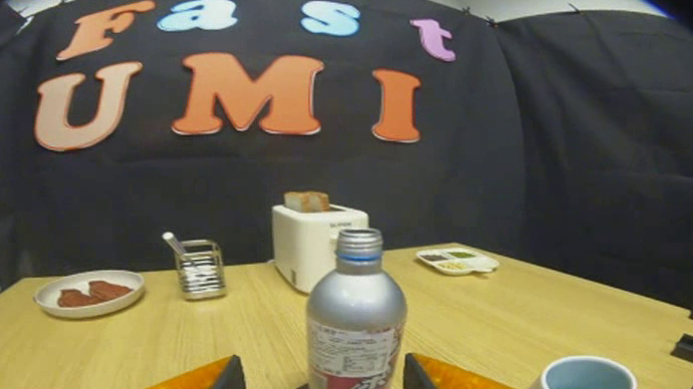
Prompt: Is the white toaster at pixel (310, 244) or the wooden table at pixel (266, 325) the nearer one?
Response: The wooden table

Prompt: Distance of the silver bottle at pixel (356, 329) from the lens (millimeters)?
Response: 178mm

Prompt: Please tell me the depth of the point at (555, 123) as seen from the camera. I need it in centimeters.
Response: 81.0cm

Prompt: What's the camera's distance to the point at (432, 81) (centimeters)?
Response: 80.9cm

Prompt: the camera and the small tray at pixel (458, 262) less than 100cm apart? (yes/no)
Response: Yes

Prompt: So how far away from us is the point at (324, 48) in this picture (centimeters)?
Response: 70.6cm

